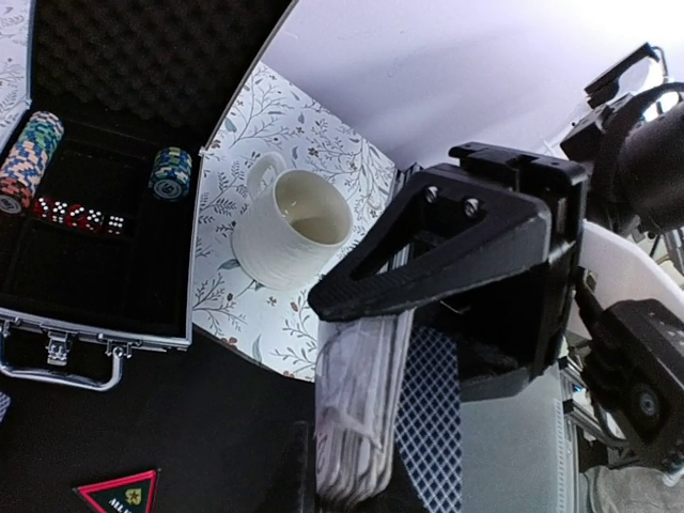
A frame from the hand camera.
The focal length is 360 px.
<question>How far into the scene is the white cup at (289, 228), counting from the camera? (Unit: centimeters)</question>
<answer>Approx. 30.1cm</answer>
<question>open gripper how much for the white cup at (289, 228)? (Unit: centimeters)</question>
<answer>Approx. 9.4cm</answer>
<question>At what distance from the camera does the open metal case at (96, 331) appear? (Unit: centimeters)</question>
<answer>Approx. 21.1cm</answer>
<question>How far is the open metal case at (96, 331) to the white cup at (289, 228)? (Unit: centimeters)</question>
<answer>Approx. 17.3cm</answer>
